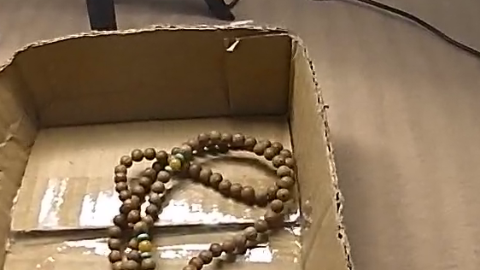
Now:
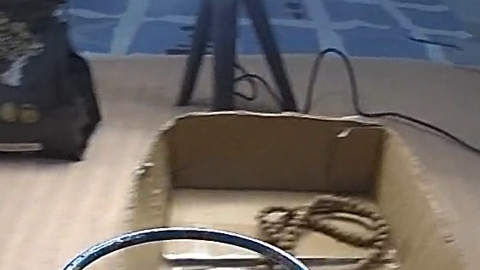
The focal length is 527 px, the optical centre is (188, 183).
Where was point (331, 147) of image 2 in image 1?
[221, 64]
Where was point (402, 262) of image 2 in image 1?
[307, 227]
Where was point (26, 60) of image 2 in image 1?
out of view
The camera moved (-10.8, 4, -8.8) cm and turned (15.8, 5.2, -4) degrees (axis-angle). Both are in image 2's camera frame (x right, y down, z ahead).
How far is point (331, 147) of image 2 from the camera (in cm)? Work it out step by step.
In image 1: (221, 64)
Lens distortion: small
Corrected for the turn = (221, 64) rotated by (-15.8, -5.2, 4) degrees = (176, 212)
Shift in x = 176 - 331 = -155 px
Pixels from centre = 176 - 188 = -12 px
Depth = (focal length * move right - pixels from centre * move ahead) / shift = (527 * (-10.8) - (-12) * (-8.8)) / (-155) = (-5691.6 - 105.6) / (-155) = -5797.2 / (-155) = 37.4 cm
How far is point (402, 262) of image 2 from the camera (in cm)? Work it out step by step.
In image 1: (307, 227)
Lens distortion: too large to triangulate
Depth ~ 31.7 cm
